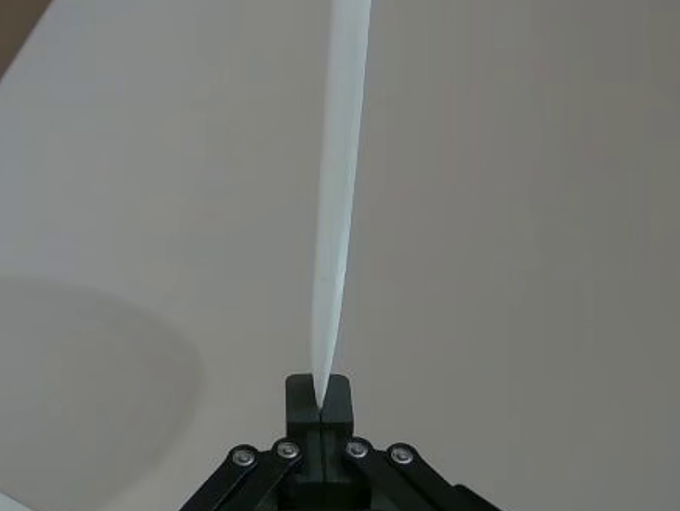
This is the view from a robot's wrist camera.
Input: how far away is the spot at 584,454 from the camera in this shot
Output: 67.6 centimeters
Input: Would you say the spot at 603,176 lies more than 100 centimeters from where the camera is? Yes or no?
Output: no
Input: The spot at 663,365 from the spot at 250,224, distance?
Output: 46.7 centimeters
